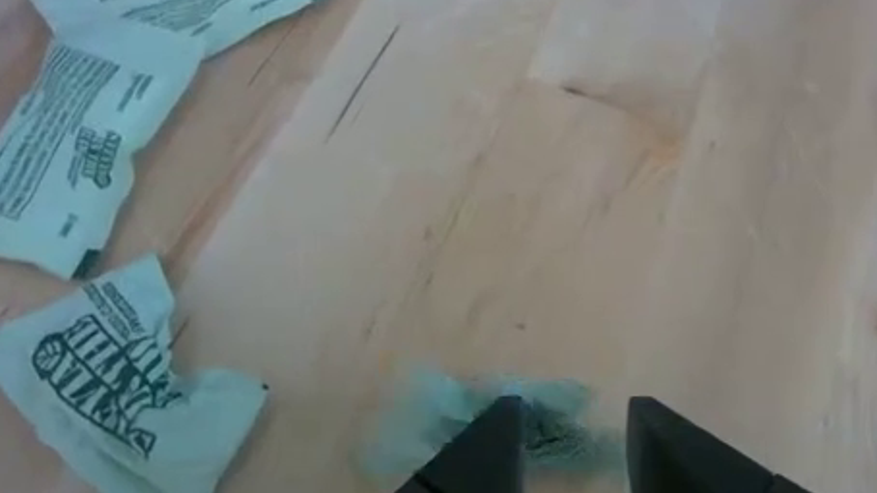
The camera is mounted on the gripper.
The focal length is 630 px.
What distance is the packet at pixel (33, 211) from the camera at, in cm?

12 cm.

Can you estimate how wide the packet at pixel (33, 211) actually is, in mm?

29 mm.

